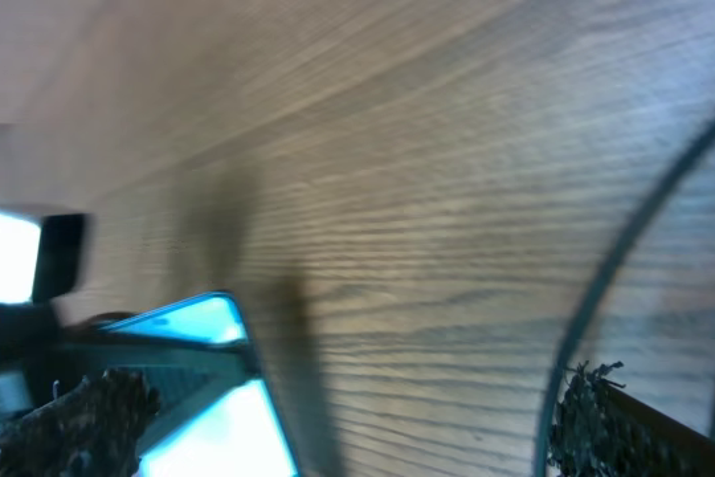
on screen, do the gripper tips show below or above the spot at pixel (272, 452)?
Above
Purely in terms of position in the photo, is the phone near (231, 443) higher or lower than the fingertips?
Lower
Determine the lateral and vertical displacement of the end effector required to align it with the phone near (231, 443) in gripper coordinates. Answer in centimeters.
Left by 6.5 centimeters; down by 11.4 centimeters
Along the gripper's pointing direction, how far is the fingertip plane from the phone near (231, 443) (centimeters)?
8.1 centimeters
